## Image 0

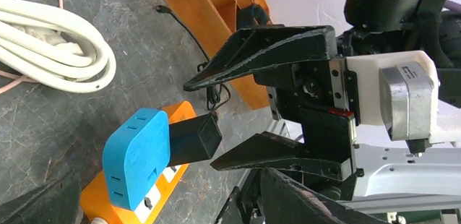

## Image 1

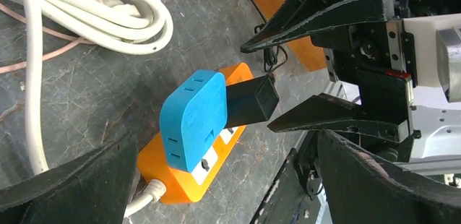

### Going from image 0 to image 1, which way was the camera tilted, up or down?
down

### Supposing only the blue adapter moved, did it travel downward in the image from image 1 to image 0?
yes

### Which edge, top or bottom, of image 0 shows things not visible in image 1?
top

